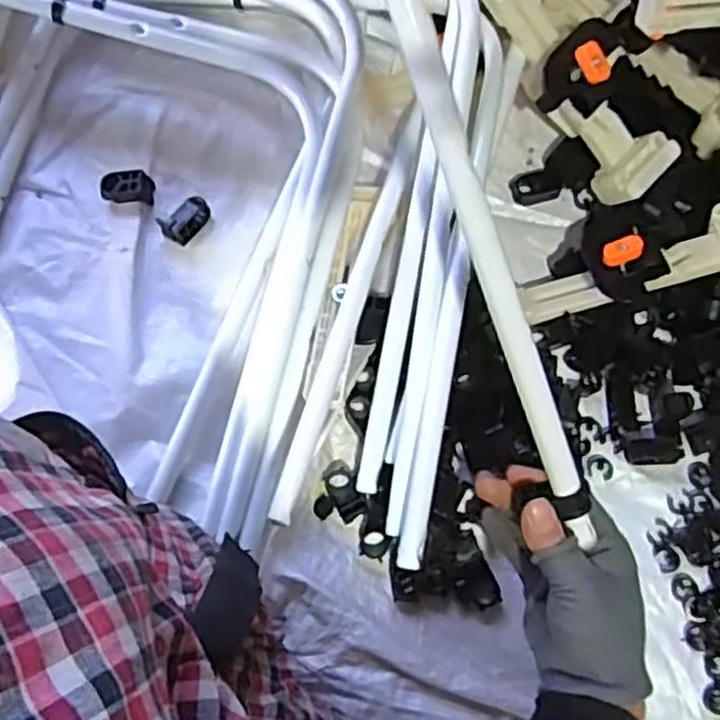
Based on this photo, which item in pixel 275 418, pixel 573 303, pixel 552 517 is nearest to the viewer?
pixel 552 517

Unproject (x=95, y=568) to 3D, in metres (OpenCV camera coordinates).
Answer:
(-0.081, 0.064, 0.234)

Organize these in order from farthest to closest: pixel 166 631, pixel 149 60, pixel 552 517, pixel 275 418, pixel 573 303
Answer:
pixel 149 60, pixel 573 303, pixel 275 418, pixel 552 517, pixel 166 631

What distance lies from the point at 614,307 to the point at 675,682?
0.948 ft

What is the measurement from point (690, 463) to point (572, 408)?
102 mm

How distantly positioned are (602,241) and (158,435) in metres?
0.382

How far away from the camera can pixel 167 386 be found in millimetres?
619

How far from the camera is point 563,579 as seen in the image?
0.424 m

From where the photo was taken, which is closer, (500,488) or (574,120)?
(500,488)

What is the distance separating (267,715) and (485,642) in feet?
0.725

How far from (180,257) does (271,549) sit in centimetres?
26.4

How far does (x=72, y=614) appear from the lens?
0.213 m

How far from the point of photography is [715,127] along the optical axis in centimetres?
66.0

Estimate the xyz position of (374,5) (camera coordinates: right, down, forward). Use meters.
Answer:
(0.012, -0.304, 0.686)

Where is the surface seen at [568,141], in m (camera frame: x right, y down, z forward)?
(0.179, -0.187, 0.683)

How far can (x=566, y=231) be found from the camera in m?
0.684

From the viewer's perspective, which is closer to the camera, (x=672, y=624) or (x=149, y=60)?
(x=672, y=624)

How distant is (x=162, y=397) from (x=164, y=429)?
2.5 cm

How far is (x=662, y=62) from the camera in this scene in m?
0.675

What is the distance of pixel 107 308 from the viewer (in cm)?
65.5

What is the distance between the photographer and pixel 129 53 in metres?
0.721

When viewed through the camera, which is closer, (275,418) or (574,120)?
(275,418)

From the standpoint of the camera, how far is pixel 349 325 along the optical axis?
59.8 cm
